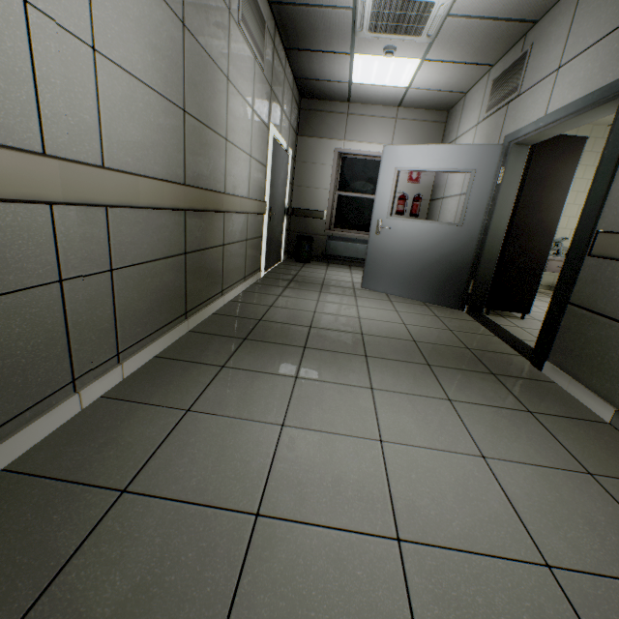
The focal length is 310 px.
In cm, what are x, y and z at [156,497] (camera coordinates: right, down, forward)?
(-56, 68, 112)

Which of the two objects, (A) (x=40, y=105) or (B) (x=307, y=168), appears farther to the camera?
(B) (x=307, y=168)

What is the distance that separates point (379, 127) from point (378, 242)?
337cm

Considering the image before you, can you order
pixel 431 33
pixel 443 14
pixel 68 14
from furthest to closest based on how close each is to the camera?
pixel 431 33
pixel 443 14
pixel 68 14

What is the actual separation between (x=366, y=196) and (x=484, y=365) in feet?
17.3

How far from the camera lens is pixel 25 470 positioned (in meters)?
1.17

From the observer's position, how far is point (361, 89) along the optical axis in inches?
221

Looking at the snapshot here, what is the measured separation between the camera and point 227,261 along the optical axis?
338 cm

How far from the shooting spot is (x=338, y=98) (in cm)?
614

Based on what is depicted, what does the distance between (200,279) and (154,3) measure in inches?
69.2

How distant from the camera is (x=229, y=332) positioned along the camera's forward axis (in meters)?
2.67

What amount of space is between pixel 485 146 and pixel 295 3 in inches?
108

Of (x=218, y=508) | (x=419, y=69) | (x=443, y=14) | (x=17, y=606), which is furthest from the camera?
(x=419, y=69)

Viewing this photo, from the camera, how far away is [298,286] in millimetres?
4598

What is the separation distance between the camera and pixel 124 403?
1607 millimetres

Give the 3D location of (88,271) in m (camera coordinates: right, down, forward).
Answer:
(-1.06, -0.18, 1.48)

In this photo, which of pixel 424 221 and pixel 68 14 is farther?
pixel 424 221

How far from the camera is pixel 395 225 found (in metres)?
4.39

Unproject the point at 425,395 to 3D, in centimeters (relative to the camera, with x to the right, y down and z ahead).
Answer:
(75, 56, 202)

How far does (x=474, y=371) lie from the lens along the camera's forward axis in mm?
2441

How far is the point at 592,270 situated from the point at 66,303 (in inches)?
128

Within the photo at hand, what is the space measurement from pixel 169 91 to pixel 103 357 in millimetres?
1654

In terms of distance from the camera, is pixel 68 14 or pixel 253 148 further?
pixel 253 148
